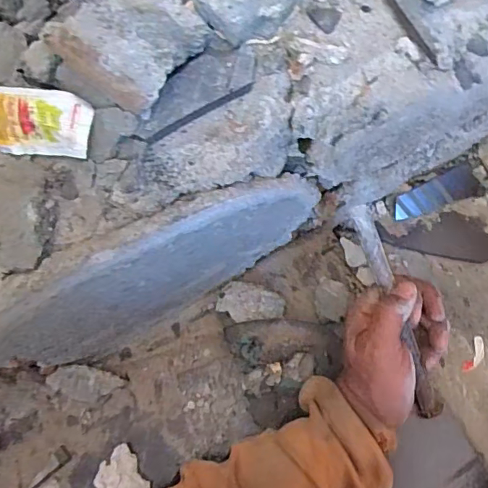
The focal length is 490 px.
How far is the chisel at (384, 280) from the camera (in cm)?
37.0
